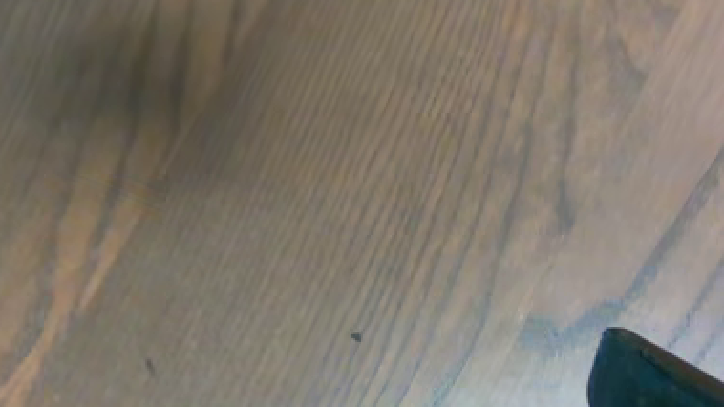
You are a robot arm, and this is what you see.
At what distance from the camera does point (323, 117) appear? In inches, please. It's 11.9 in away.
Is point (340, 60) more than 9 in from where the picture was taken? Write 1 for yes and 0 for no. 1
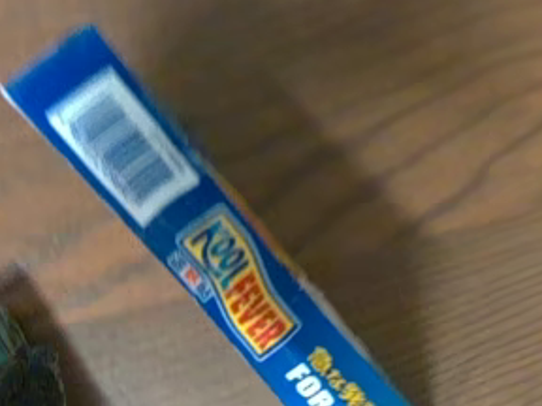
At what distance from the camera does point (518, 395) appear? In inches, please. It's 9.5 in away.
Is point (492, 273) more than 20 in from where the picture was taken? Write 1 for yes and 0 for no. 0
